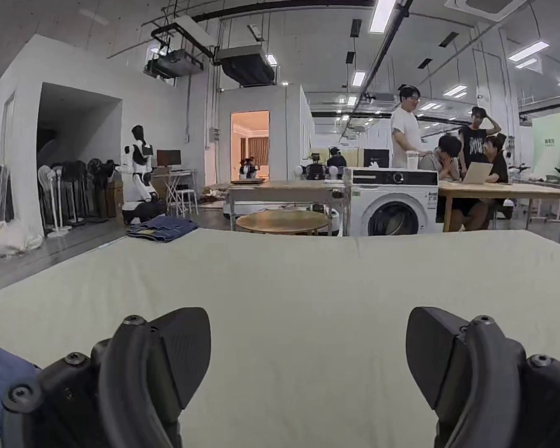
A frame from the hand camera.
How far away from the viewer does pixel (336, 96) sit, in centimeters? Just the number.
730.2
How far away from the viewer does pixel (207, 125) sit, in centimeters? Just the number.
579.9
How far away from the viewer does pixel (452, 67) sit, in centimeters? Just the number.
514.4
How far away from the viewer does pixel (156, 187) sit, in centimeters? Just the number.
434.2
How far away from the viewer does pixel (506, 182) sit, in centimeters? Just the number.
171.5
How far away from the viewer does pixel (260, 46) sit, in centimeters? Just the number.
428.6
